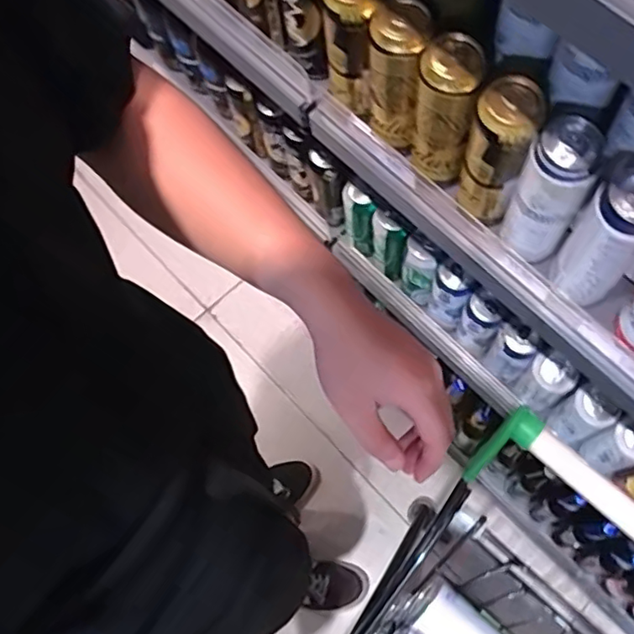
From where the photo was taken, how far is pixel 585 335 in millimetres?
597

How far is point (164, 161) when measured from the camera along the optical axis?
43.4cm

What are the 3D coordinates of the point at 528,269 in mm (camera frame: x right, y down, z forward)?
(233, -51, 620)

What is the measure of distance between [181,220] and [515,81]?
328 millimetres

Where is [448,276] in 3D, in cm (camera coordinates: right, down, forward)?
(19.9, -6.0, 86.2)

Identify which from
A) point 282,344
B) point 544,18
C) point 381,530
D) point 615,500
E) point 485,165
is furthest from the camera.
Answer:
point 282,344

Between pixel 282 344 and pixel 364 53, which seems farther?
pixel 282 344

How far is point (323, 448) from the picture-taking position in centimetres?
150.1

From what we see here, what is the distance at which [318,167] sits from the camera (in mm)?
962

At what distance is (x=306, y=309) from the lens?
42.1 cm

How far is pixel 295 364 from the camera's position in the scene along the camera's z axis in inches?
63.26

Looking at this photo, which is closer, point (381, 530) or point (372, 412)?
point (372, 412)

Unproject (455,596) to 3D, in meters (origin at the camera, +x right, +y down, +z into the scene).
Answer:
(0.163, 0.331, 0.650)

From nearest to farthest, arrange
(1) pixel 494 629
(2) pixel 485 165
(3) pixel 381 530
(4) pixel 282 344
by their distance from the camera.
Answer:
(2) pixel 485 165, (1) pixel 494 629, (3) pixel 381 530, (4) pixel 282 344

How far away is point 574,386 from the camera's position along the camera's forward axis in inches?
30.52

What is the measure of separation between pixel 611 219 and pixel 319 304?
0.881 feet

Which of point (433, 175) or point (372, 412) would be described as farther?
point (433, 175)

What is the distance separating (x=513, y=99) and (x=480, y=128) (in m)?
0.038

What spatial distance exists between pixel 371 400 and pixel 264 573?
0.237 metres

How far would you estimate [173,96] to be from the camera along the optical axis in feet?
1.448

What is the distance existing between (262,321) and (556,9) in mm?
1351

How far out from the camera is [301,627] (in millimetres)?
1352

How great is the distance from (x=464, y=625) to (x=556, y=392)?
0.340 meters
